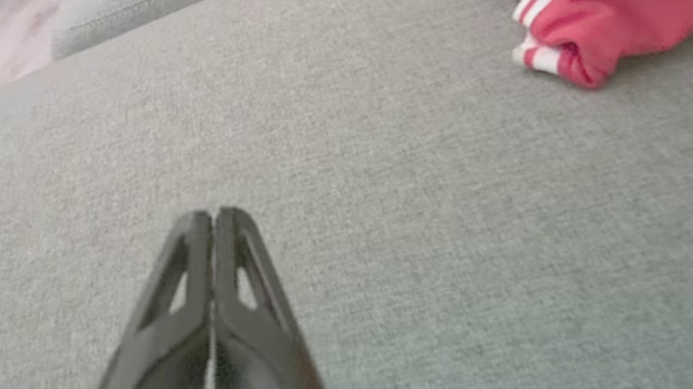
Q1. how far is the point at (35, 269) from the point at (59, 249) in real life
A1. Roughly 1.2 centimetres.

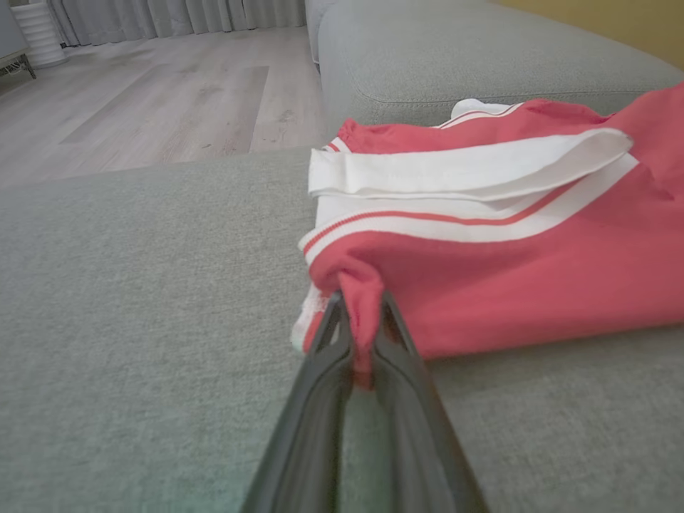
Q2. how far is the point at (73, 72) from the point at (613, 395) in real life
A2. Roughly 297.0 centimetres.

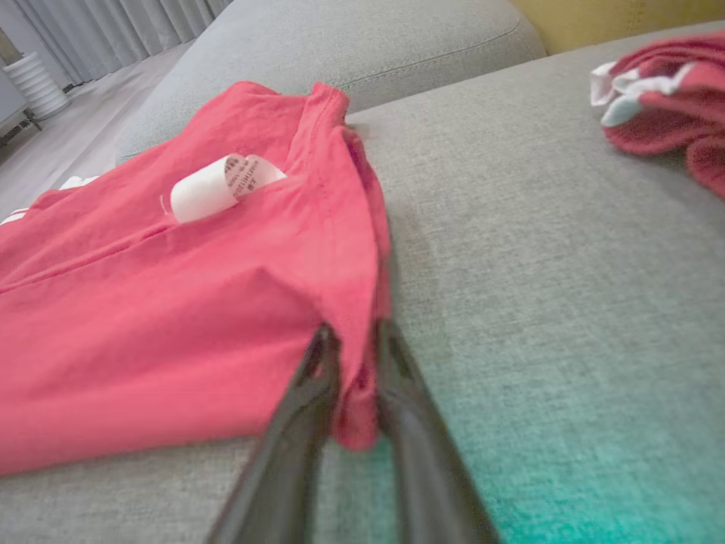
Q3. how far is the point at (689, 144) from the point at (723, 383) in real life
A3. Roughly 8.4 centimetres.

